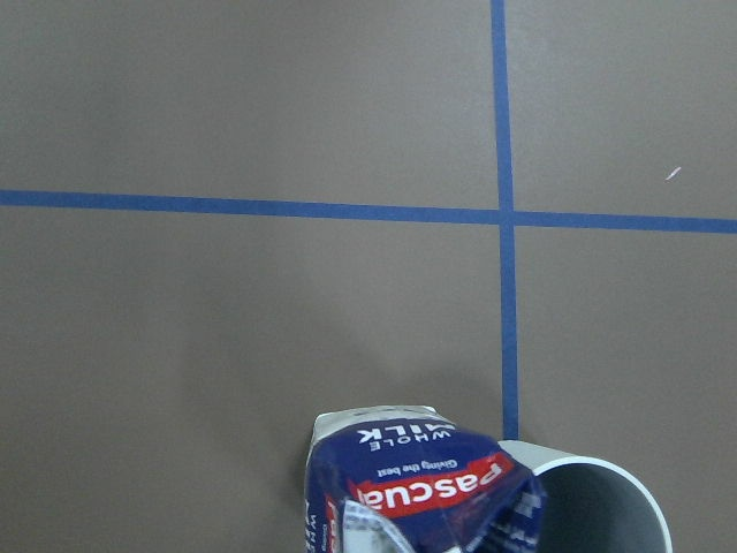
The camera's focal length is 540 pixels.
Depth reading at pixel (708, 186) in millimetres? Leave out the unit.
375
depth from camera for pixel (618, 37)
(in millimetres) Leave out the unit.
389
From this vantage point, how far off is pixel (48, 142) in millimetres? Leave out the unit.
347
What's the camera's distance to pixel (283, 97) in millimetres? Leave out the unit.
364
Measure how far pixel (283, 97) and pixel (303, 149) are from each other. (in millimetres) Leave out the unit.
39
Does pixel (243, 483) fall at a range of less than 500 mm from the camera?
Yes.
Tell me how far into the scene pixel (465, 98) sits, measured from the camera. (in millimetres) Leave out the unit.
373
